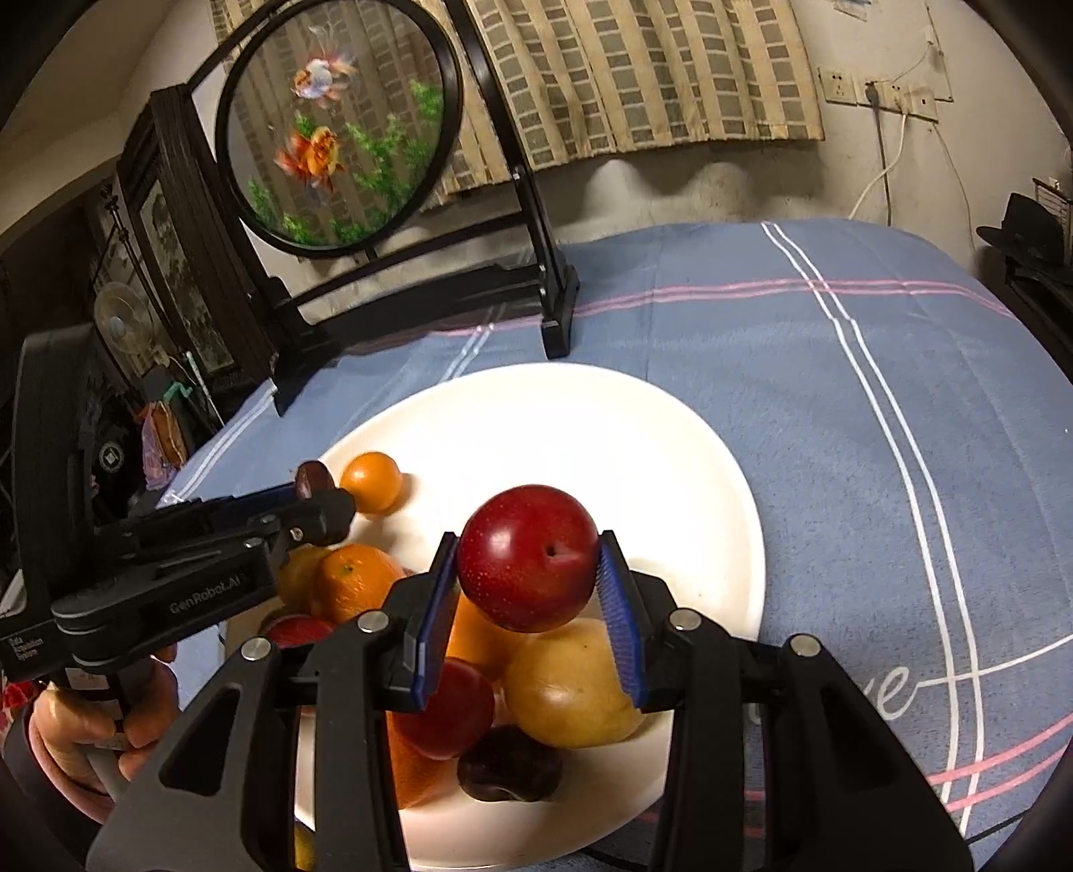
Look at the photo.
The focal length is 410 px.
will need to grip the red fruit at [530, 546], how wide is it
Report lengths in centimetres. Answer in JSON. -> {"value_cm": 4}
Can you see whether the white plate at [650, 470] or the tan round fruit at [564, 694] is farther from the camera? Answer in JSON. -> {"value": "white plate"}
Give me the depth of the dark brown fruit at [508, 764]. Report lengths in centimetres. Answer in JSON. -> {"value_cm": 9}
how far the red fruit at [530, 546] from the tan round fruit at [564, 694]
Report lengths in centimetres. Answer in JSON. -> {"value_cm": 4}
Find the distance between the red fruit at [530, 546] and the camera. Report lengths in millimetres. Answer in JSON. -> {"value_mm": 101}
